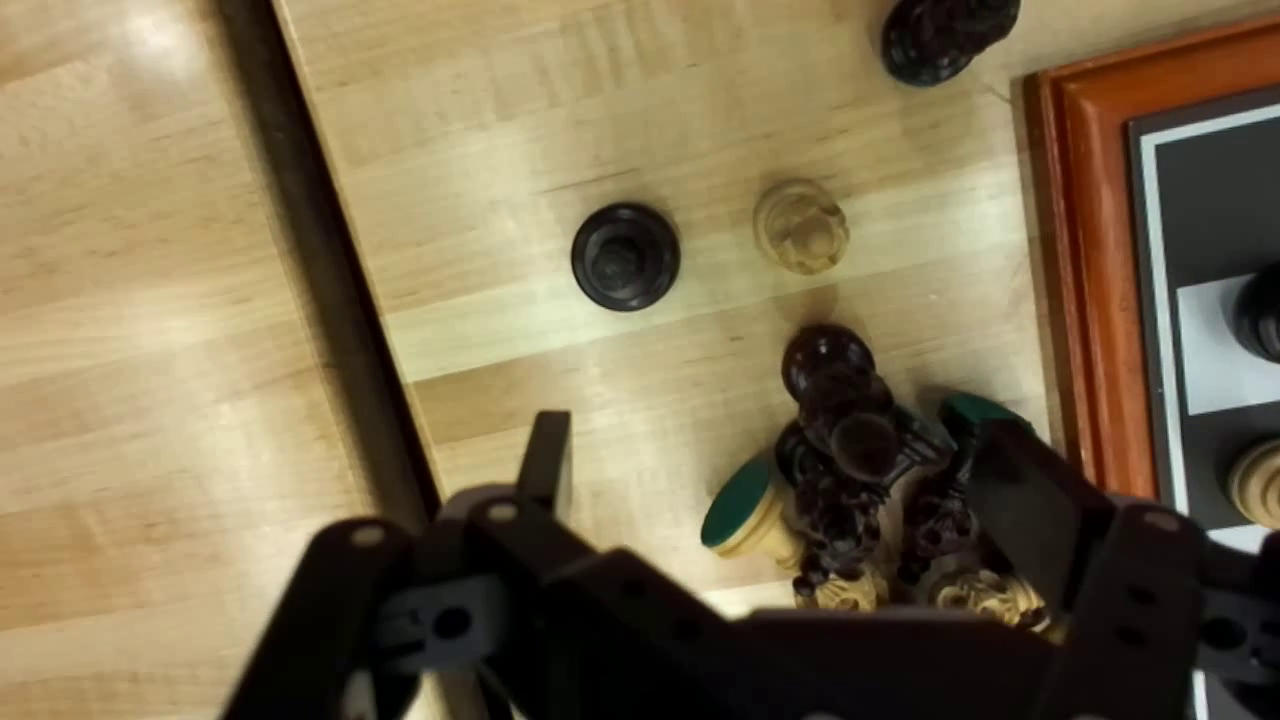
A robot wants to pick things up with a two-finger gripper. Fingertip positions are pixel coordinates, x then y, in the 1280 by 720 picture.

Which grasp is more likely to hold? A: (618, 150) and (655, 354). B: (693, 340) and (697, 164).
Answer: A

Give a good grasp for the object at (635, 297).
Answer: [[571, 188], [680, 322]]

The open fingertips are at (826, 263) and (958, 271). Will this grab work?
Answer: No

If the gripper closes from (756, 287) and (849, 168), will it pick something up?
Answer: Yes

